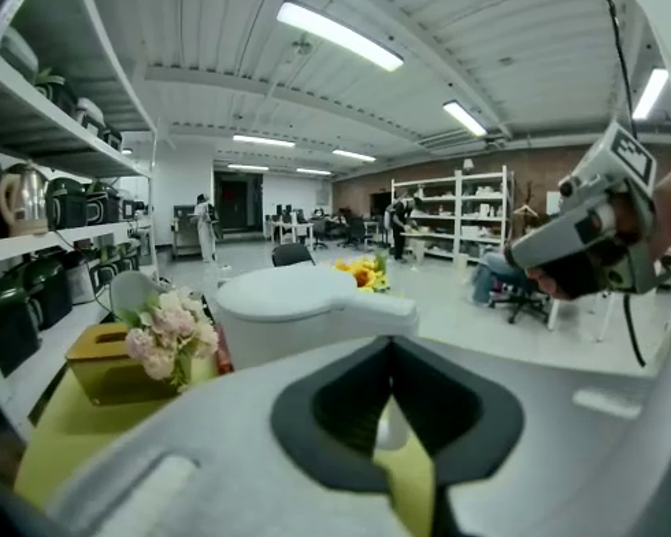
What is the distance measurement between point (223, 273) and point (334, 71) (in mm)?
3610

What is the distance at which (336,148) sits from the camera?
439.7cm

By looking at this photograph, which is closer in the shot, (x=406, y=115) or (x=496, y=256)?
(x=496, y=256)

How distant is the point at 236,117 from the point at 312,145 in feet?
5.974

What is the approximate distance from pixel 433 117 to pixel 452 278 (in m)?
2.954

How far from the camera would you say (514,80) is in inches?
49.49

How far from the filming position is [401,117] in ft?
9.851

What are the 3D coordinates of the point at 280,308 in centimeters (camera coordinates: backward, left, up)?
(-15.6, 4.1, -3.0)

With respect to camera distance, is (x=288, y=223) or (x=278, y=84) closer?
(x=278, y=84)

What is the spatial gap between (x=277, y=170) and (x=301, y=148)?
0.995 metres

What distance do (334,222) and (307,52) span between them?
3.927m

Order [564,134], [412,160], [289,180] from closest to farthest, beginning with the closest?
[564,134], [412,160], [289,180]

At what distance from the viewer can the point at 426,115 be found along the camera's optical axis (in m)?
2.777

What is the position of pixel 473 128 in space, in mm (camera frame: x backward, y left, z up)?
(-2233, -2044, 2149)

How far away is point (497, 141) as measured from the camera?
2637mm

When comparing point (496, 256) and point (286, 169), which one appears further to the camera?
point (286, 169)

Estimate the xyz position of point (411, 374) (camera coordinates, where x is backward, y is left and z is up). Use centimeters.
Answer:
(-9.2, -3.4, -5.3)

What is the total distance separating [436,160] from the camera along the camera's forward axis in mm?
4064

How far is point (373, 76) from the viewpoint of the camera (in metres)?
1.959

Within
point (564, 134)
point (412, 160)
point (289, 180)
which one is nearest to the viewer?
point (564, 134)

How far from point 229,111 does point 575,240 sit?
14.864 ft

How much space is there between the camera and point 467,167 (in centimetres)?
317.6

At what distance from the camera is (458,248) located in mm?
3835
